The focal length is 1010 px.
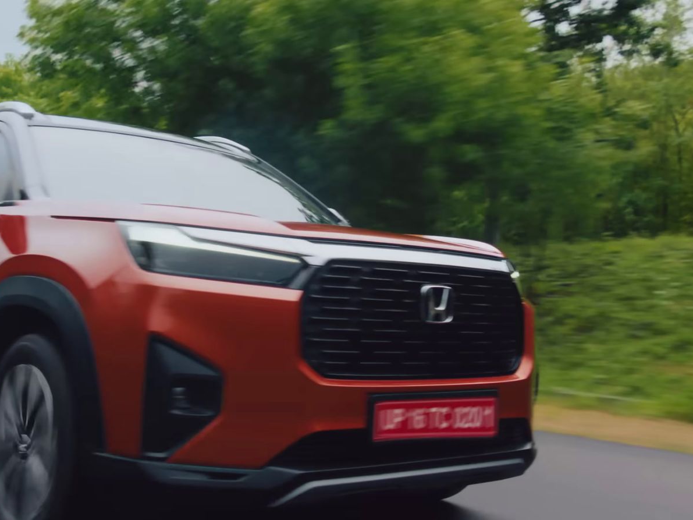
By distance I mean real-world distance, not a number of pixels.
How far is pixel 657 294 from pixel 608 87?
3.46 m

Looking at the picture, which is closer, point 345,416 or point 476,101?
point 345,416

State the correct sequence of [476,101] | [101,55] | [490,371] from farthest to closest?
[101,55] > [476,101] > [490,371]

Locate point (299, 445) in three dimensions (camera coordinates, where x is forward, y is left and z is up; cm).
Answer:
(304, 14, -56)

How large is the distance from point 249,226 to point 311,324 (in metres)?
0.37

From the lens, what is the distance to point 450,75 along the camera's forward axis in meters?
9.83

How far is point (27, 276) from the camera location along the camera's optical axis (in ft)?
11.2

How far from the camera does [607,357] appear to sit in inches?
393

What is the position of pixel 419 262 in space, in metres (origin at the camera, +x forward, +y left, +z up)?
(3.40, -0.24, -0.01)

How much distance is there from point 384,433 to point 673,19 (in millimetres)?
20359

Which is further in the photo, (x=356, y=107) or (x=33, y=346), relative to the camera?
(x=356, y=107)

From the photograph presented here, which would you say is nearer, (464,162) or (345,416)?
(345,416)

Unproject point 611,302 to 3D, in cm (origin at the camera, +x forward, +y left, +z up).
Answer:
(1203, -314, -50)

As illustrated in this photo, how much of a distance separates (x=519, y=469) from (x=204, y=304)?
1398 millimetres

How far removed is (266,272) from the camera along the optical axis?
3080mm

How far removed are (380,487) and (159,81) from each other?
11050 mm

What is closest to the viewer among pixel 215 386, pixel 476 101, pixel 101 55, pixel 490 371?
pixel 215 386

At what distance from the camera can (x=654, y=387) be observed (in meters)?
8.58

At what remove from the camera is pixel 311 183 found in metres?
11.3

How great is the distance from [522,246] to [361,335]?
32.3 ft

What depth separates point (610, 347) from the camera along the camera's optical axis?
10.3 metres

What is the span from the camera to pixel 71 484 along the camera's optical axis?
304cm

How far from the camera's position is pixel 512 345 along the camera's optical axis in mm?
3786
